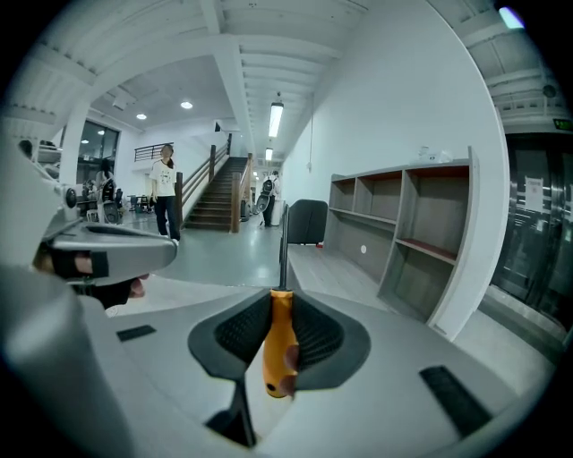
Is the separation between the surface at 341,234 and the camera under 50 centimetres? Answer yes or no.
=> No.
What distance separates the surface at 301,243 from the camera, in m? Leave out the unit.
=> 1.227
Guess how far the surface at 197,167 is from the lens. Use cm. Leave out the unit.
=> 327.9
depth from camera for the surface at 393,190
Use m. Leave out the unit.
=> 0.564
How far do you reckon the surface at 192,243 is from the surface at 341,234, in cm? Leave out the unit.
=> 223.0
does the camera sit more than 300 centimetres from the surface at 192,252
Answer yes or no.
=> No.
